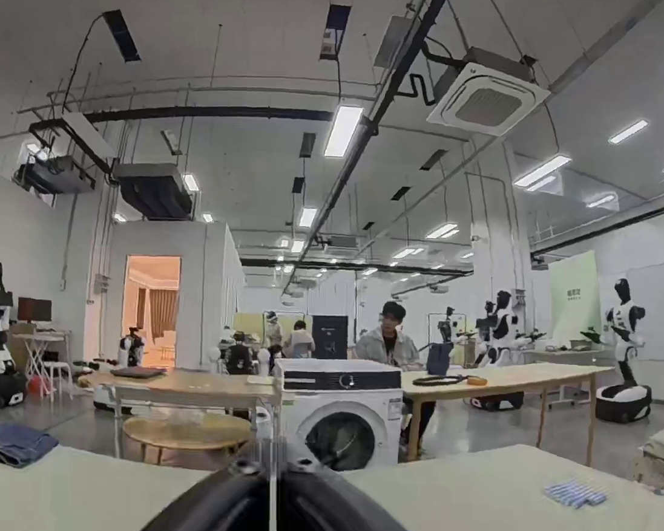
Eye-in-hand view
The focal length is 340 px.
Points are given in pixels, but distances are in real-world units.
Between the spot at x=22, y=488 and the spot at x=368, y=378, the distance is 142 cm.
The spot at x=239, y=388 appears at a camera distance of 155 cm.
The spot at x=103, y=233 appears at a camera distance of 550 cm.
